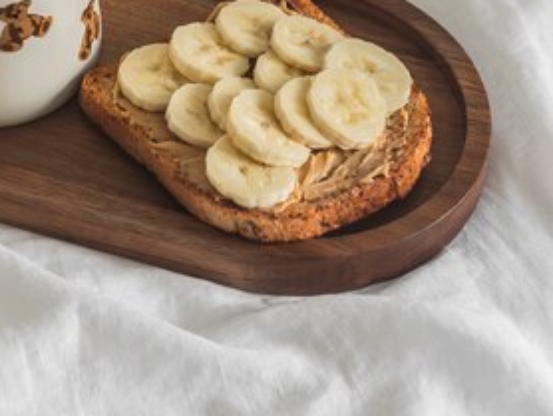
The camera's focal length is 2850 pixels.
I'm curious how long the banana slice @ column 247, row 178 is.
Approx. 3.0cm.
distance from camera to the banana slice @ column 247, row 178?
Approx. 95.3cm.
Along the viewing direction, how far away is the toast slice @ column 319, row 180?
Approx. 96.4cm.
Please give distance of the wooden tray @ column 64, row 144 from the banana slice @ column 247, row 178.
Approx. 7.6cm.
